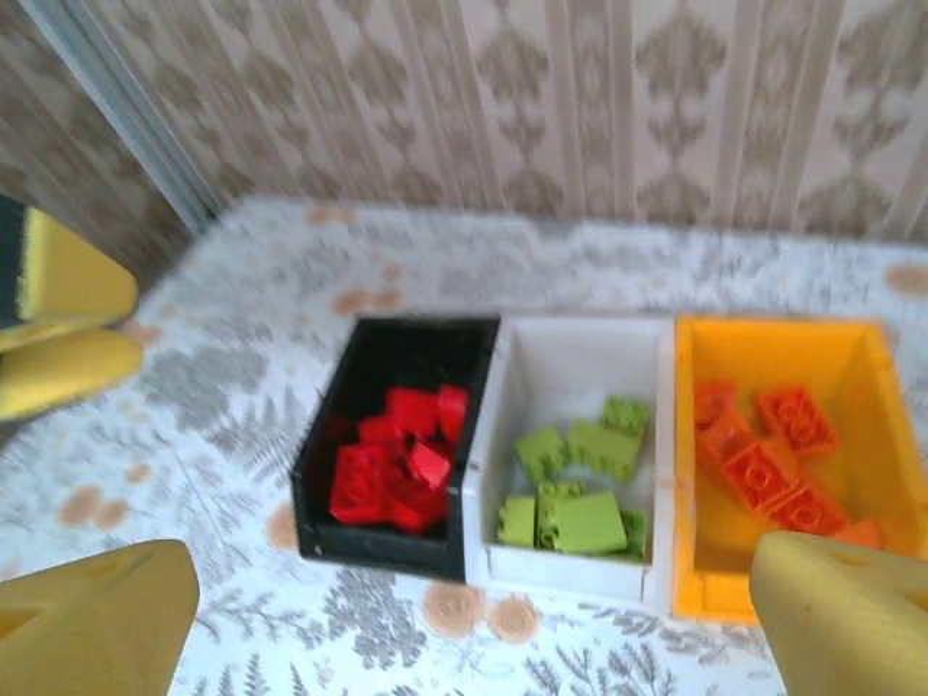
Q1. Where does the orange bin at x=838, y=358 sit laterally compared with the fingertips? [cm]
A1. Probably 23.7cm right.

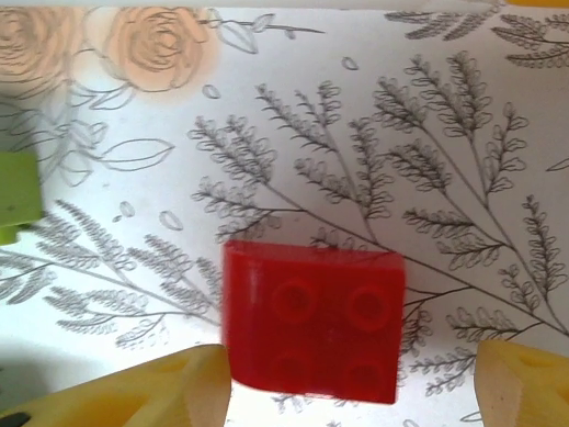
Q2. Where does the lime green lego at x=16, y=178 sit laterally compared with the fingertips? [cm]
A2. Probably 9.0cm left.

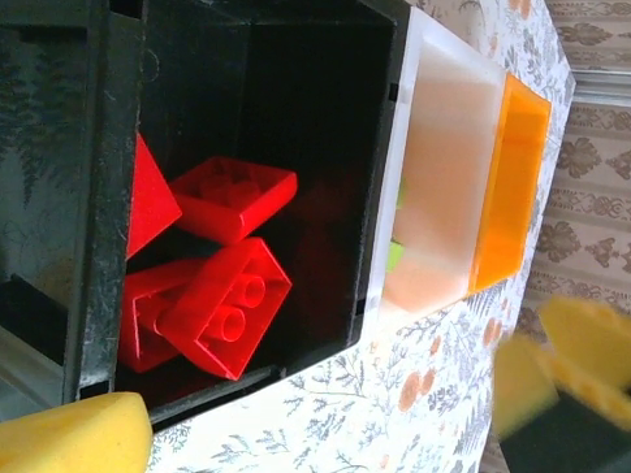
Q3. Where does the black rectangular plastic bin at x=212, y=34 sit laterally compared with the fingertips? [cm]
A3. Probably 7.7cm left.

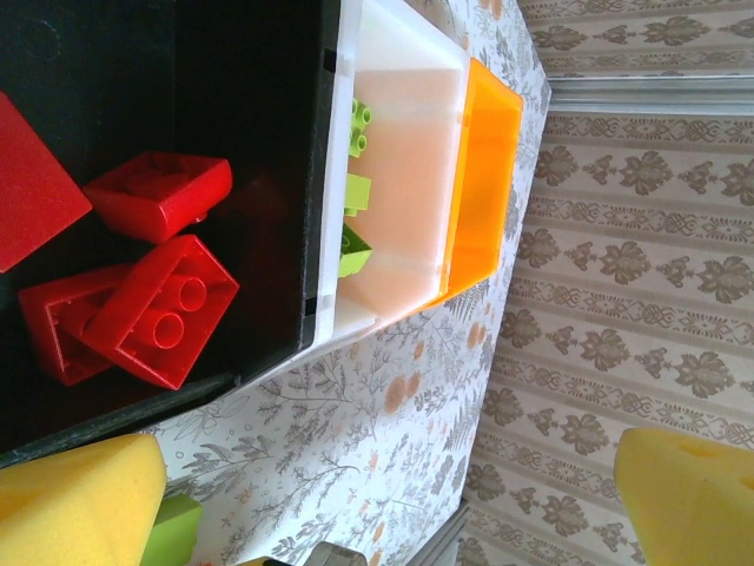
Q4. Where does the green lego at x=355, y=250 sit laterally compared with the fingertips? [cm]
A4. Probably 1.8cm left.

